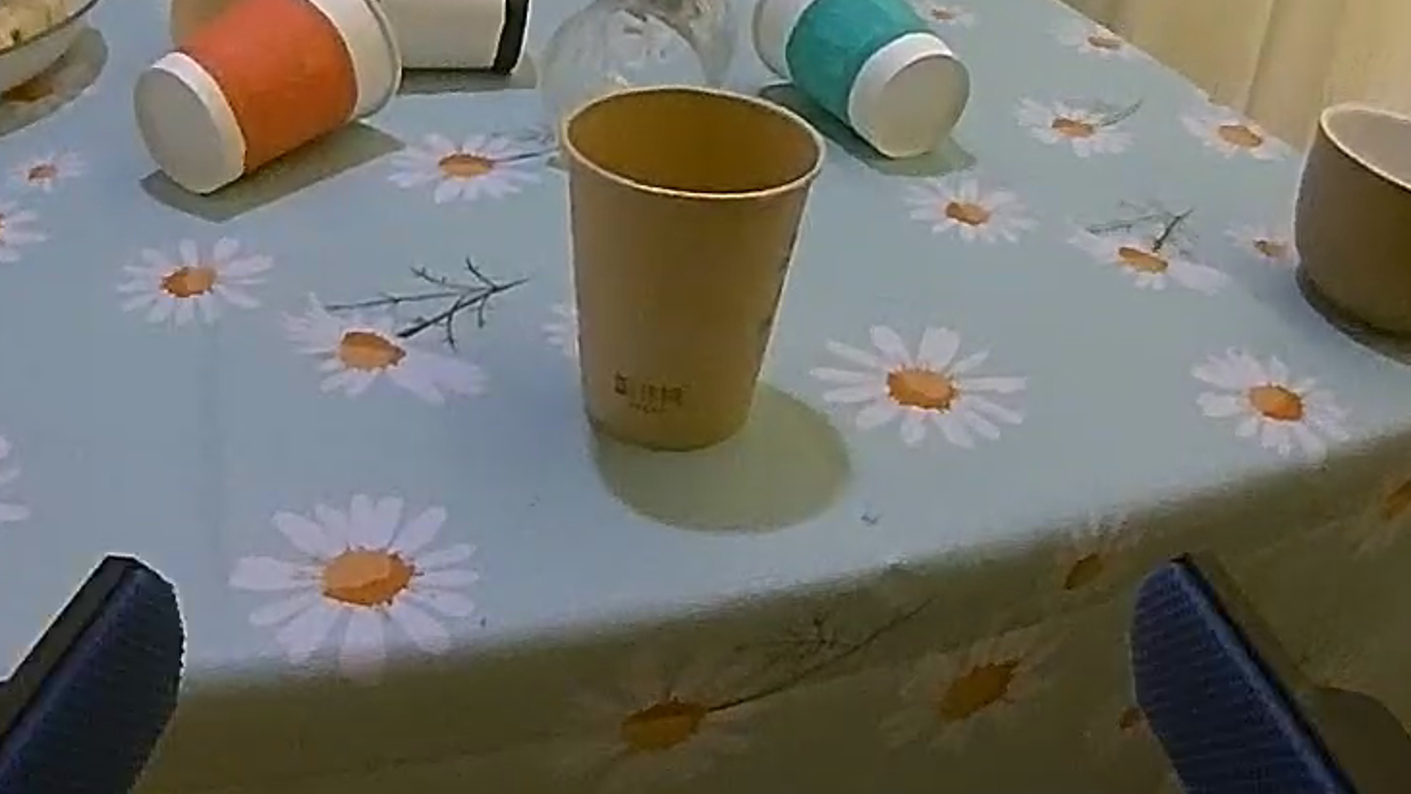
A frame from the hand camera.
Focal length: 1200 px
- Would the brown paper cup near column 641, row 327 go between two walls 4 centimeters apart?
- no
- Give me the depth of the orange cup near column 298, row 56.
- Its depth is about 44.1 centimeters.
- Estimate how far from the lens the brown paper cup near column 641, row 327 is.
- The depth is 31.3 centimeters.
- What distance is there between the orange cup near column 298, row 56 and the brown paper cup near column 641, row 327?
- My estimate is 20.8 centimeters.
